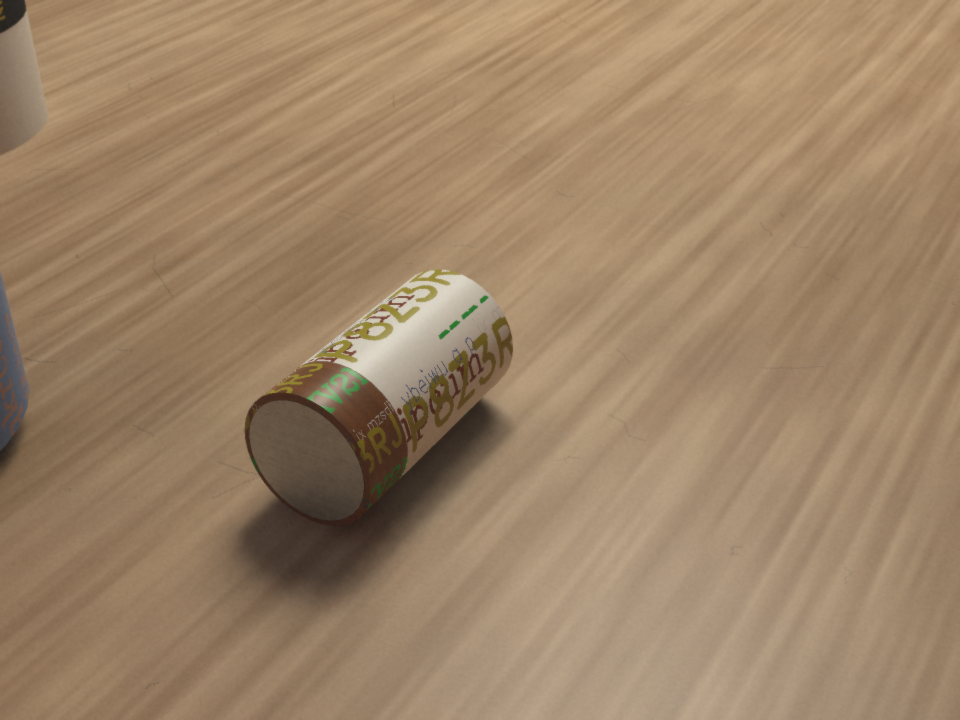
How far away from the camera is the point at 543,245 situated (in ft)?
1.289

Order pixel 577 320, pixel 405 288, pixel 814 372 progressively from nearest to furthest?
pixel 405 288, pixel 814 372, pixel 577 320

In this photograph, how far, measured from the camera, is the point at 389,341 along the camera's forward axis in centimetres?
28.6

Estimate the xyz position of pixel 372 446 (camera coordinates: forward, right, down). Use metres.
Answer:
(0.269, -0.022, 0.018)

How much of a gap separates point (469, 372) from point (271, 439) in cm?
4.8

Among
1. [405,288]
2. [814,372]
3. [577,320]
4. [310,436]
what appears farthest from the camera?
[577,320]

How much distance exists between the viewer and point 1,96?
45.1cm

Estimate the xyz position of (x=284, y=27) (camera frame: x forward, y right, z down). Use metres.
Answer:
(0.571, -0.085, -0.145)

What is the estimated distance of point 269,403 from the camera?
27.3cm

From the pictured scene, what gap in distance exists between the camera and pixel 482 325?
0.303 meters

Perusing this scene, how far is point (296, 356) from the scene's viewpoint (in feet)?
1.123

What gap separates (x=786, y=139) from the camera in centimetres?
45.7

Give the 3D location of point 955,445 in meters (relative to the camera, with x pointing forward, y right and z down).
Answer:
(0.304, 0.110, 0.020)

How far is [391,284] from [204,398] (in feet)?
0.235

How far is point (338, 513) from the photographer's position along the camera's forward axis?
0.914ft

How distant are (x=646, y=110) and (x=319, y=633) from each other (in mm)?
284

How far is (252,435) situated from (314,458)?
1.6 centimetres

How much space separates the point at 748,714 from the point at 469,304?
4.48 inches

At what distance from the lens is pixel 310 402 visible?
0.266 m

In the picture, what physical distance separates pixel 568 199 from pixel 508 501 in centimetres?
15.5

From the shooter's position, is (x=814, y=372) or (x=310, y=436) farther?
(x=814, y=372)

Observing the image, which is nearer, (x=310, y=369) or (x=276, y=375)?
(x=310, y=369)
